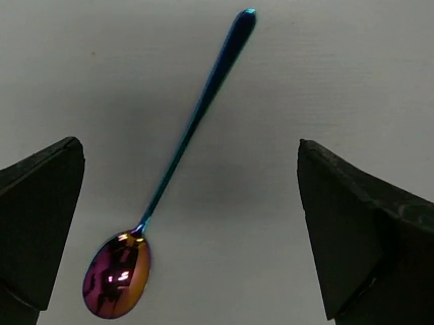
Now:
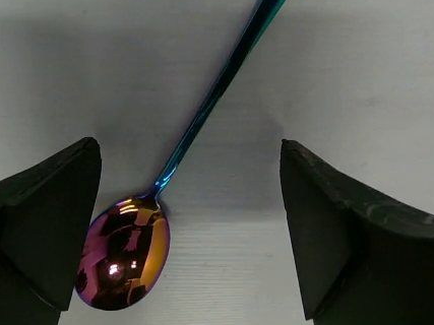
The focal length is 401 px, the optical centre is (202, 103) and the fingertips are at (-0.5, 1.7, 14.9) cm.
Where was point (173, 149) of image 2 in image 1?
[152, 193]
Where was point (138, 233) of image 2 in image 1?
[128, 252]
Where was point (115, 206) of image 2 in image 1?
[113, 239]
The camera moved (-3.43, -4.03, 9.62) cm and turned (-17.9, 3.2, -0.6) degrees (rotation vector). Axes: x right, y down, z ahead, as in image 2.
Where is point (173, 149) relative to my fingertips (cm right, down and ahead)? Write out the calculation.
Same point in image 1: (152, 193)
Lens distortion: small
Without the rotation = (152, 193) rotated by (17.9, -3.2, 0.6) degrees = (130, 66)
Shift in y = 66 − 149 = -83 px
Pixels from centre = 66 − 103 = -37 px
Depth = (focal length × move down − pixels from centre × move ahead) ÷ shift = (401 × (-4.03) − (-37) × 9.62) ÷ (-83) = (-1616.03 − (-355.94)) ÷ (-83) = -1260.09 ÷ (-83) = 15.2 cm
Right of the camera = (x − centre x) × depth ÷ focal length = (173 − 202) × 15.2 ÷ 401 = -1.1 cm
Down from the camera = (y − centre y) × depth ÷ focal length = (149 − 103) × 15.2 ÷ 401 = 1.7 cm
From the fingertips = (right, down, depth) − fingertips = (-1.1, 1.7, 15.2) − (-0.5, 1.7, 14.9) = (-0.6, 0.0, 0.3) cm
Between the fingers? yes
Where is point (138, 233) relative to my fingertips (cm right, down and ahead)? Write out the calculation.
Same point in image 1: (128, 252)
Lens distortion: small
Without the rotation = (128, 252) rotated by (17.9, -3.2, 0.6) degrees = (109, 120)
Shift in y = 120 − 233 = -113 px
Pixels from centre = 120 − 103 = 17 px
Depth = (focal length × move down − pixels from centre × move ahead) ÷ shift = (401 × (-4.03) − 17 × 9.62) ÷ (-113) = (-1616.03 − 163.54) ÷ (-113) = -1779.57 ÷ (-113) = 15.7 cm
Right of the camera = (x − centre x) × depth ÷ focal length = (138 − 202) × 15.7 ÷ 401 = -2.5 cm
Down from the camera = (y − centre y) × depth ÷ focal length = (233 − 103) × 15.7 ÷ 401 = 5.1 cm
From the fingertips = (right, down, depth) − fingertips = (-2.5, 5.1, 15.7) − (-0.5, 1.7, 14.9) = (-2.0, 3.4, 0.8) cm
Between the fingers? no
